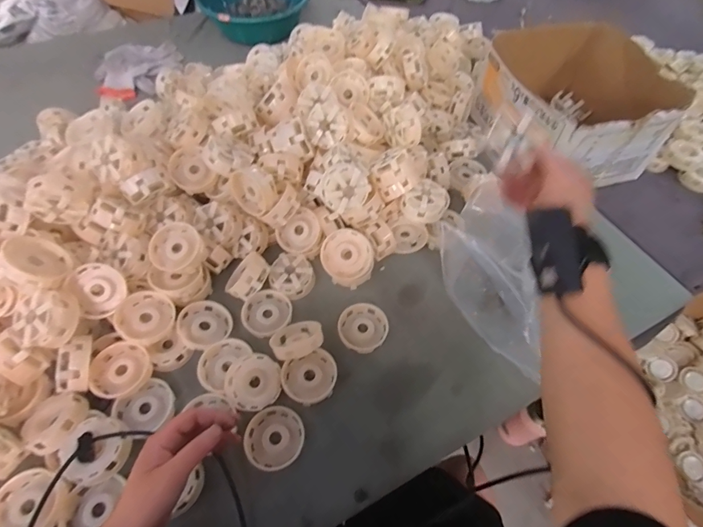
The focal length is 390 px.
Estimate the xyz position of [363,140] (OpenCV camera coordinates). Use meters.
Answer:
(0.018, -0.192, 0.602)

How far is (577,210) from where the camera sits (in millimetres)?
302

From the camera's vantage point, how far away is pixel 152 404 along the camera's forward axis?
485 mm

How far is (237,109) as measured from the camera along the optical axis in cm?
57.7

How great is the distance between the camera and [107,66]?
2.807ft

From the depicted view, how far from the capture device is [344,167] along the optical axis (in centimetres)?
52.7

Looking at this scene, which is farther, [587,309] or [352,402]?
[352,402]

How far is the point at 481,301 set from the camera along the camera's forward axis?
52.6cm

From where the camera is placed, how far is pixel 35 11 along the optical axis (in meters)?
1.969

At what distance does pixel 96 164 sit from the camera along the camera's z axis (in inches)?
21.05

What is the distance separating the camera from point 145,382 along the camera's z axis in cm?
49.4

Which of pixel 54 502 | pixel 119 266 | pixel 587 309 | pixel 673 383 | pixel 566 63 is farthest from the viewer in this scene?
pixel 673 383

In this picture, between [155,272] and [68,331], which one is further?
[155,272]

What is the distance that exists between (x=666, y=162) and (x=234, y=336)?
0.815 metres

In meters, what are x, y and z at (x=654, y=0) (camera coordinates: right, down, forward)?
(0.940, -0.815, 1.182)

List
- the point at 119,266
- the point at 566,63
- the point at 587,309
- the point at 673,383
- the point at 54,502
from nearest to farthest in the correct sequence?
the point at 587,309
the point at 54,502
the point at 119,266
the point at 566,63
the point at 673,383

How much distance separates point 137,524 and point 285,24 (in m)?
0.982

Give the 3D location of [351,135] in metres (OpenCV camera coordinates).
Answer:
(0.001, -0.193, 0.587)

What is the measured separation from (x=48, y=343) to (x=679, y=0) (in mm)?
1742

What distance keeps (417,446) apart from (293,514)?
156 mm

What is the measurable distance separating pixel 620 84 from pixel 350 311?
66.0 centimetres

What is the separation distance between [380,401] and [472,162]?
1.518 feet

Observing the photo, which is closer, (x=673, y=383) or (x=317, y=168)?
(x=317, y=168)
